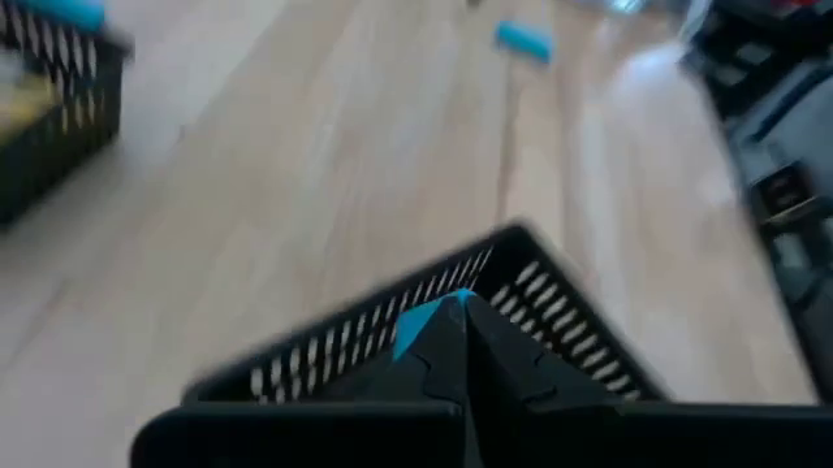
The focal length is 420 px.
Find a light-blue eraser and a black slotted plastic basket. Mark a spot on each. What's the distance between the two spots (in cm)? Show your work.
Light-blue eraser: at (516, 34), depth ≈ 38.3 cm
Black slotted plastic basket: at (310, 365), depth ≈ 16.1 cm
Offset in the image plane ≈ 26.9 cm
Depth offset = 38.3 - 16.1 = 22.2 cm
Distance = sqrt(offset in the image plane^2 + depth offset^2) = sqrt(26.9^2 + 22.2^2) = 34.9 cm
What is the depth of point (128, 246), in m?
0.190
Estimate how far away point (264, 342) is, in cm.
18.6
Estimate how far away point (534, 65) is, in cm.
38.5
